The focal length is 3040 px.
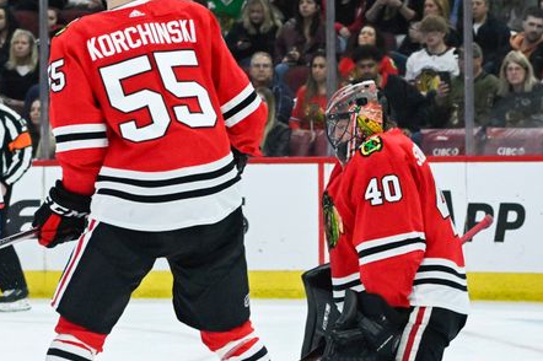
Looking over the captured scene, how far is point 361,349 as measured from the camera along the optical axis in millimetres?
7881

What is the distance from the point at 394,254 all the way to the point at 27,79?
9.76 meters

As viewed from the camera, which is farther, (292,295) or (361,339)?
(292,295)

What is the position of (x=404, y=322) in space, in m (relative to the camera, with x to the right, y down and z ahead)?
(0.35, 0.37, 7.96)

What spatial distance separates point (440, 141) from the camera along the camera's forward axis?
53.7 ft

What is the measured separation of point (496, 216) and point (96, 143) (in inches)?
383

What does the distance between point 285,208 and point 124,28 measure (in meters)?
10.2

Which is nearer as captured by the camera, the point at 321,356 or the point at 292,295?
the point at 321,356

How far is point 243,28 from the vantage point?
17.3m

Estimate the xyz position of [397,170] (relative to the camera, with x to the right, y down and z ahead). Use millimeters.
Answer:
(319, -26, 7710)

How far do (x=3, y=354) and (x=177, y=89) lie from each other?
19.2 feet

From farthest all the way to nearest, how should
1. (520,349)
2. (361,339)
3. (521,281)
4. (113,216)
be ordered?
(521,281), (520,349), (361,339), (113,216)

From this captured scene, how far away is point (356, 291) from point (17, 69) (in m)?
9.51

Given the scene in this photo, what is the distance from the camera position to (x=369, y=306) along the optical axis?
787cm

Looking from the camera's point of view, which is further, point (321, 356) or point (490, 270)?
point (490, 270)

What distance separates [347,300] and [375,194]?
12.7 inches

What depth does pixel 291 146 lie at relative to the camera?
16.8 metres

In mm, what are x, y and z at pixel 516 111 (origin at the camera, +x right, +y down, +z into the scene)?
(1299, -368, 16152)

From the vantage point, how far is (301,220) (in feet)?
55.0

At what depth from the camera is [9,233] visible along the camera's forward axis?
17.1m

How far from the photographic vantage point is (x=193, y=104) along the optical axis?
669 centimetres

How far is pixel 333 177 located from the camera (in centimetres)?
823

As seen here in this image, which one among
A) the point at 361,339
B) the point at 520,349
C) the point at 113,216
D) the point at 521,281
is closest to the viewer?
the point at 113,216
